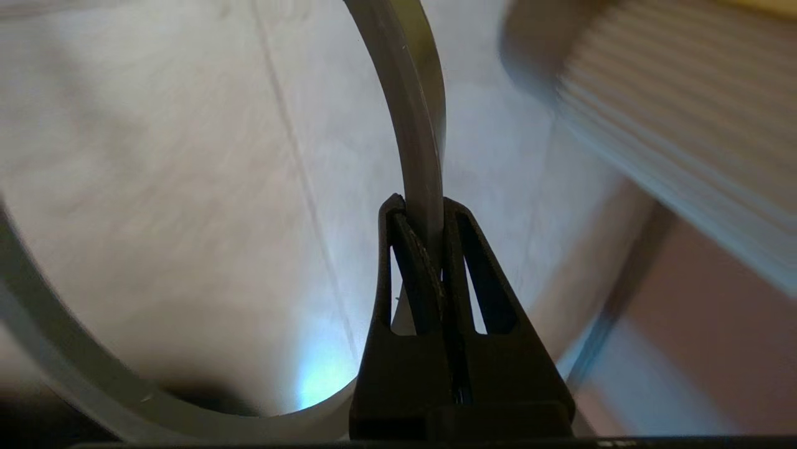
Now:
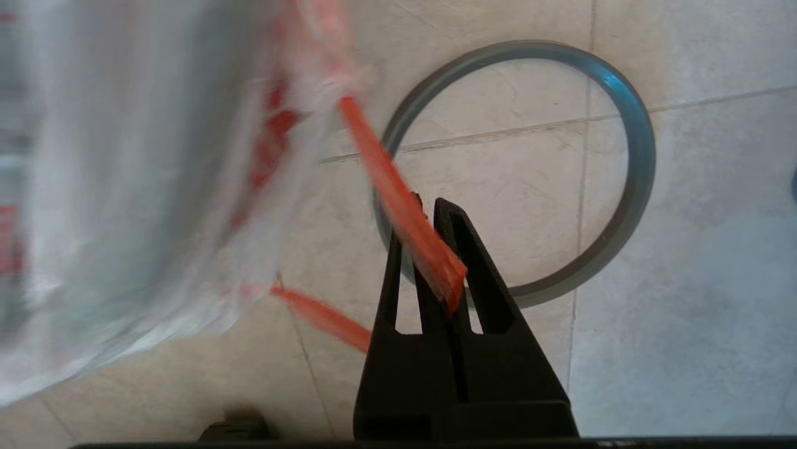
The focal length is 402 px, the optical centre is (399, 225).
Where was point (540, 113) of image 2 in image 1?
out of view
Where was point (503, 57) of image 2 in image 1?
out of view
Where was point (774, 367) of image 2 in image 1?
[515, 226]
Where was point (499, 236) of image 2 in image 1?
[190, 131]
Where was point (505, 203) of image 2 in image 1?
[182, 90]
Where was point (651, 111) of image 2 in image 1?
out of view
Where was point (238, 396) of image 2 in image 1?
out of view
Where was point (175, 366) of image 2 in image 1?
out of view
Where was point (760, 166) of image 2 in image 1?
[467, 32]
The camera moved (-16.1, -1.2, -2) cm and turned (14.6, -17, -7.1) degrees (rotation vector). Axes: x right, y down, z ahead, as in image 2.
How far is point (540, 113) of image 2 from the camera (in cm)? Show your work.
Same point in image 1: out of view, so can't triangulate
Depth by eye: about 34.6 cm
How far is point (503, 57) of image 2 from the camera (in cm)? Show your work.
Same point in image 1: out of view, so can't triangulate
Depth by eye: about 32.3 cm
